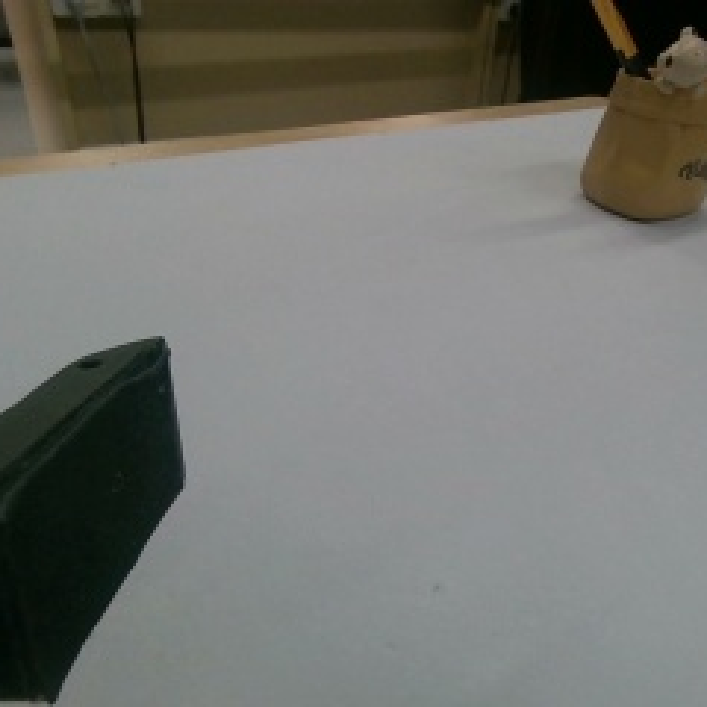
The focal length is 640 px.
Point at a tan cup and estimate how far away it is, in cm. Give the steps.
Location: (655, 154)
Edges: (635, 215), (676, 92)
Span in pixels = √((676 - 635)² + (215 - 92)²) = 130 px
True span ≈ 7.1 cm
Distance from the camera = focal length · true span / span in pixels = 640 · 7.1 / 130 = 35.0 cm
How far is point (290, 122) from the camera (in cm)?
169.5
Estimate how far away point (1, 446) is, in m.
0.062
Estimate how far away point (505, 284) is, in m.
0.310
